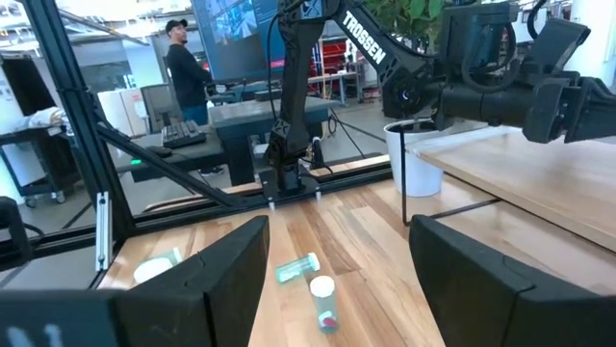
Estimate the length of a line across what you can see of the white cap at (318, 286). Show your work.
True span ~ 2.7 cm
Endpoints: (310, 286), (334, 286)
Span in the image = 334 - 310 = 24 px
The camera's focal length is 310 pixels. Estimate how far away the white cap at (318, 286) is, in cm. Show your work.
Distance from the camera = focal length * true span / span in the image = 310 * 2.7 / 24 = 34.9 cm
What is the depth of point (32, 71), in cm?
336.1
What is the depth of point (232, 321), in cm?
7.0
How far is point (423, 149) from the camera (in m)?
0.463
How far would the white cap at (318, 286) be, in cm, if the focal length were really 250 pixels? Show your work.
Distance from the camera = focal length * true span / span in the image = 250 * 2.7 / 24 = 28.1 cm
